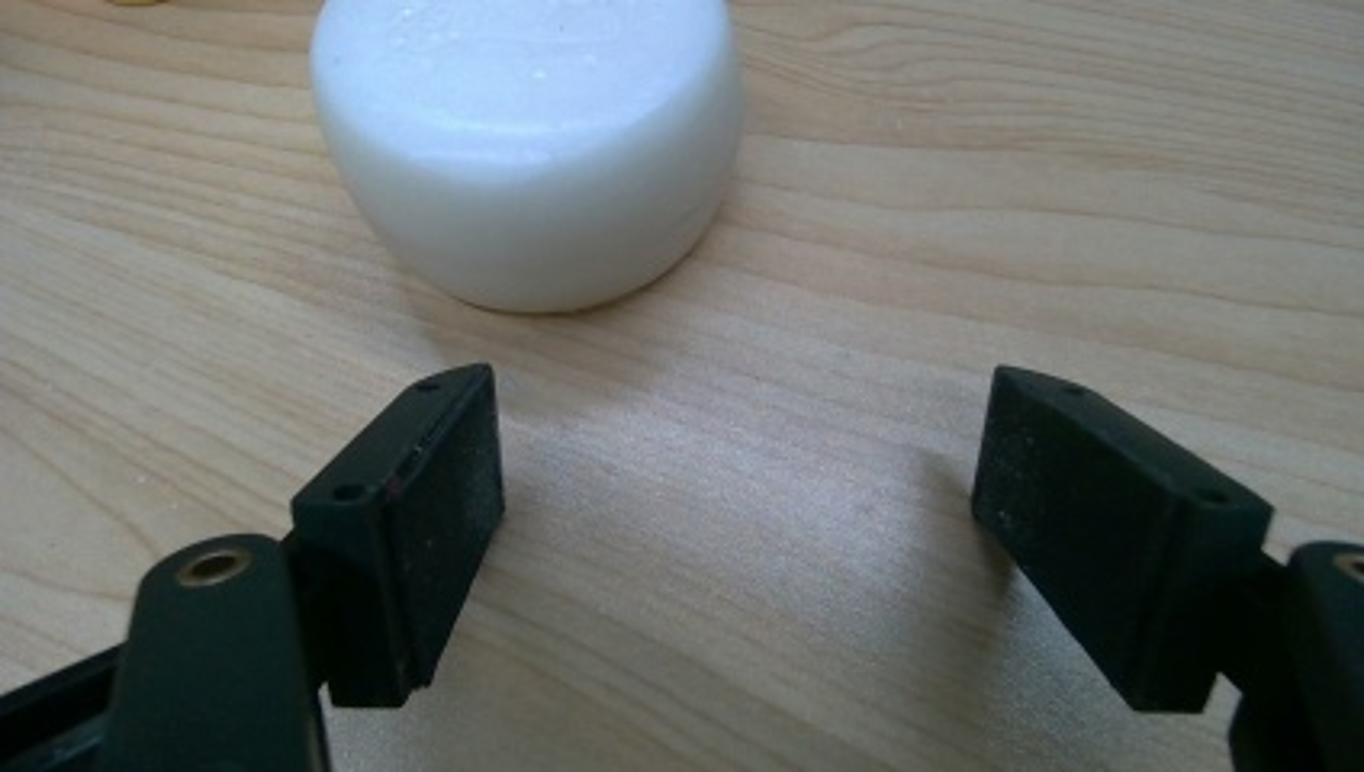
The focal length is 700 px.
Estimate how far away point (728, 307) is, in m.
0.121
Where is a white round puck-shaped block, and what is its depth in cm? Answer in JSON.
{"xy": [532, 120], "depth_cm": 9.2}
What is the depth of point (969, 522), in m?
0.104
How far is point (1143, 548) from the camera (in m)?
0.065
